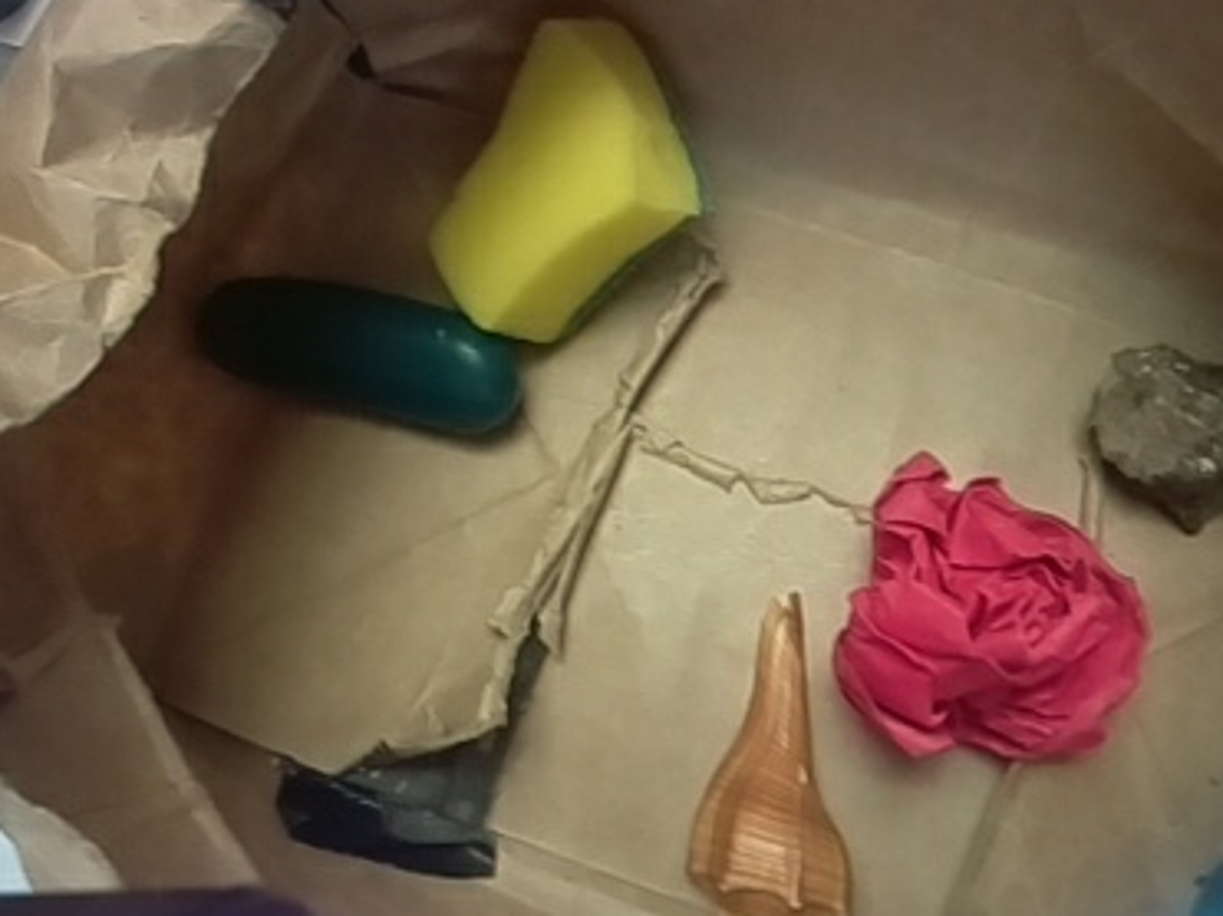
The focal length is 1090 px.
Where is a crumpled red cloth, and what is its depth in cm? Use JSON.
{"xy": [990, 621], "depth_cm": 19.6}
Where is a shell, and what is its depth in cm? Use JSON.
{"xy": [776, 825], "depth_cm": 21.1}
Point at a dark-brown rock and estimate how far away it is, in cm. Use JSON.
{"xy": [1188, 433], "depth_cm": 21.0}
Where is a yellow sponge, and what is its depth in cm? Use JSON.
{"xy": [565, 176], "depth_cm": 20.6}
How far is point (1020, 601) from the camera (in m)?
0.198
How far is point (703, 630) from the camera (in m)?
0.236
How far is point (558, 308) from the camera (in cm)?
22.5
